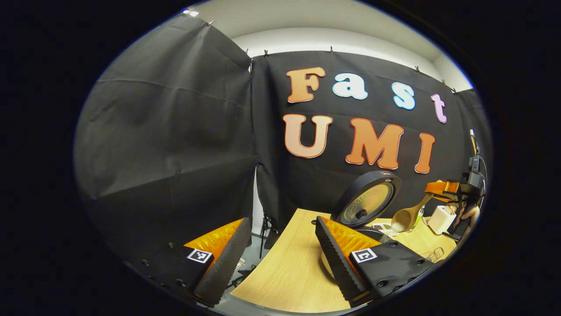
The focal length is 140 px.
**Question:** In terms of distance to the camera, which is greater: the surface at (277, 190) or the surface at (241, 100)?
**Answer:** the surface at (277, 190)

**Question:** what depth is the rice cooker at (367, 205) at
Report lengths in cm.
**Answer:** 37.1 cm

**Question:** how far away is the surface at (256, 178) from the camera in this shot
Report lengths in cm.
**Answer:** 107.7 cm

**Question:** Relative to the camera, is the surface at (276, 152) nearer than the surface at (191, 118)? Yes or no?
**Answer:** no

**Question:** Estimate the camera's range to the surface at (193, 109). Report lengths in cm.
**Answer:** 49.6 cm

